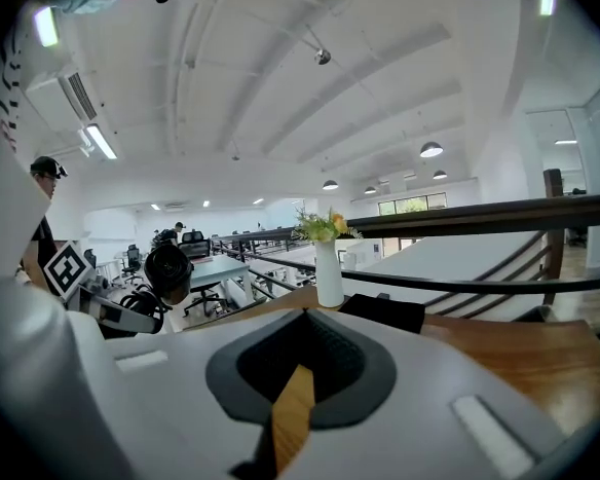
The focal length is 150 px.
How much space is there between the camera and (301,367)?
0.290m

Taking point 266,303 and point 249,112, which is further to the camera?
point 249,112

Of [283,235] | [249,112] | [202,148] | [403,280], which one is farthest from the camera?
[202,148]

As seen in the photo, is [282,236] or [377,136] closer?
[282,236]

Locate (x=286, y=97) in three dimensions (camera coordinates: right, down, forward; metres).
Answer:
(-0.300, -2.812, 2.391)

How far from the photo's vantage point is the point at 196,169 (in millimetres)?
3553

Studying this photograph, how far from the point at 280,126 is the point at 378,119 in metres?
2.382

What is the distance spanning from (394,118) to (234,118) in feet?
11.901

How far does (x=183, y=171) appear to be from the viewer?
11.139 ft

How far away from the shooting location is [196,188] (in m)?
3.734

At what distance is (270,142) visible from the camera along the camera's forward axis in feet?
12.371

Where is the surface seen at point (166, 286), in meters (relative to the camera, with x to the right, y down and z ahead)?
(-0.205, 0.073, 0.196)

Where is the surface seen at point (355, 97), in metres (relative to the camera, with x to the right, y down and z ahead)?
(1.114, -2.885, 2.330)

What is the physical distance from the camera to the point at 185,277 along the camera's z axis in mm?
218

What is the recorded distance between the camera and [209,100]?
203.1 cm

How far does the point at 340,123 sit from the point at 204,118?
311.4 cm

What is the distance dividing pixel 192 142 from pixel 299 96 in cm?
273.7

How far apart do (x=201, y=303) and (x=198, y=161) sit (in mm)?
3563

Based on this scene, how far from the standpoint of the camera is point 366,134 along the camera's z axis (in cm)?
341.8

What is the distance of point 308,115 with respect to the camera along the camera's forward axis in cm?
289.1

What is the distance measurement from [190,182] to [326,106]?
12.725ft

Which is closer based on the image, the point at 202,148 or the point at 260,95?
the point at 260,95

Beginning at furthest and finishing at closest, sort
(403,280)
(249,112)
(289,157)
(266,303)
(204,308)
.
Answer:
1. (289,157)
2. (249,112)
3. (204,308)
4. (266,303)
5. (403,280)
